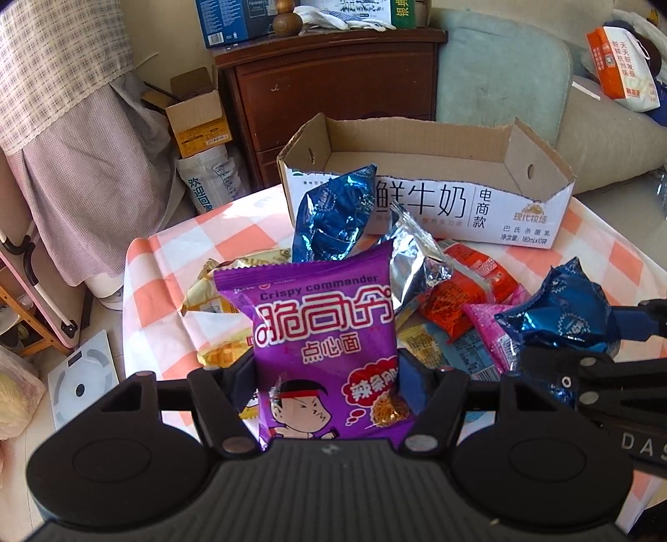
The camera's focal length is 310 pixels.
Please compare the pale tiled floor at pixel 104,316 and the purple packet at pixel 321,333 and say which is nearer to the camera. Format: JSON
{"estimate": "purple packet"}

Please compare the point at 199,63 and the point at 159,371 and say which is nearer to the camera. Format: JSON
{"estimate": "point at 159,371"}

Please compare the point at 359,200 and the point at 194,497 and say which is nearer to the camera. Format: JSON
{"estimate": "point at 194,497"}

